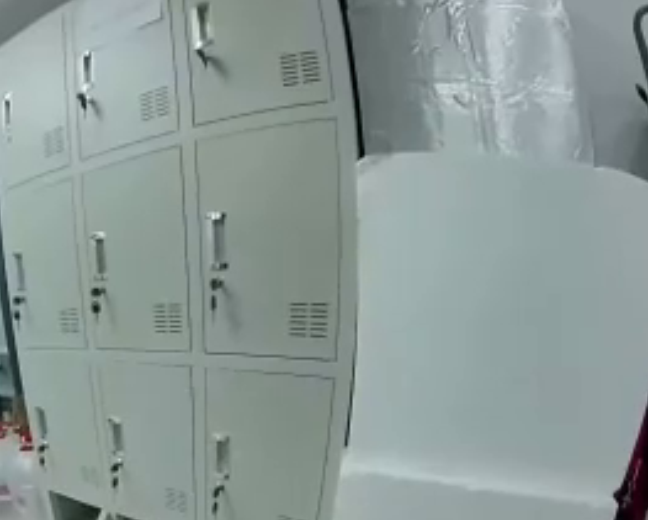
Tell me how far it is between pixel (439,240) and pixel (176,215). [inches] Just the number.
19.3
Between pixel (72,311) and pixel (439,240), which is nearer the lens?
pixel (439,240)
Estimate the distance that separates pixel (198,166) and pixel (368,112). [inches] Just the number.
13.1
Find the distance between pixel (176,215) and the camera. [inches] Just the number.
30.1
